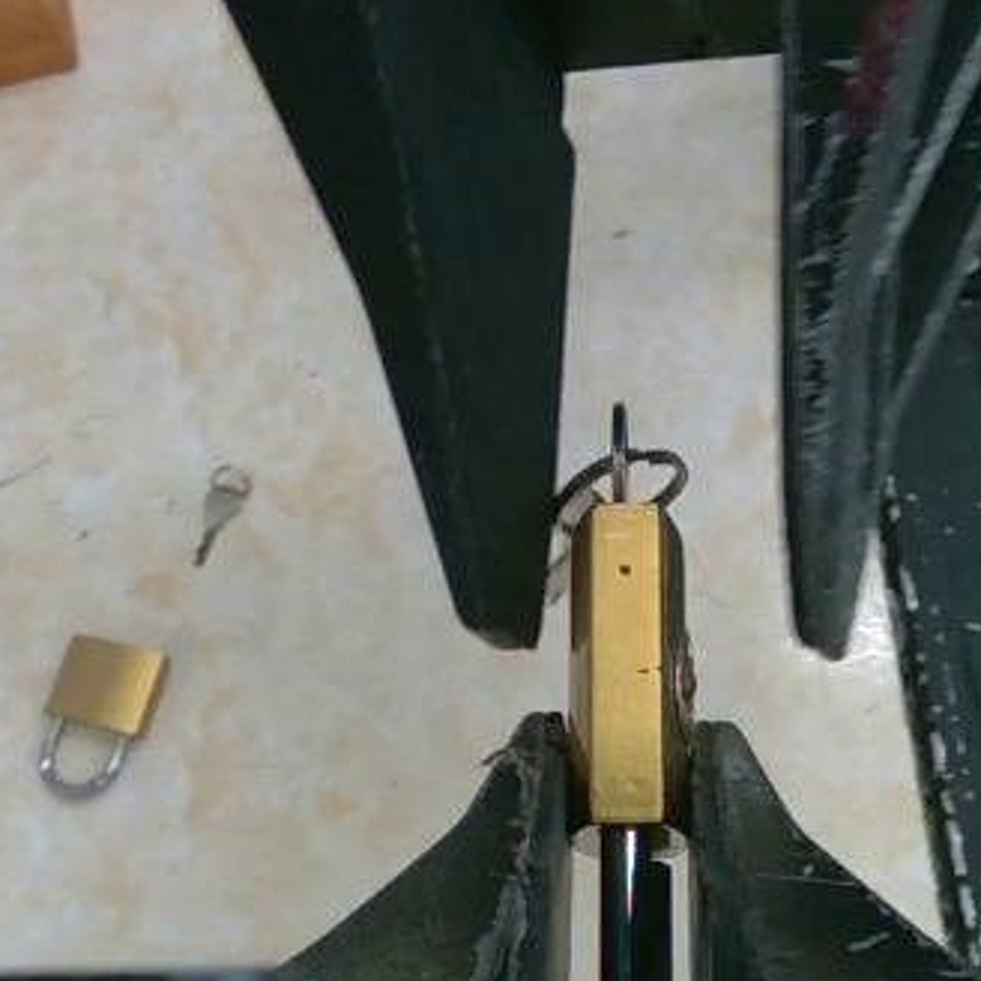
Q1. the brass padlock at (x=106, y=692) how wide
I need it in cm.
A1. About 3.6 cm

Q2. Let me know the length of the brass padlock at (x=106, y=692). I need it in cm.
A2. About 5.9 cm

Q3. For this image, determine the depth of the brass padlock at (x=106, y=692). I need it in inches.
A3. About 18.3 in

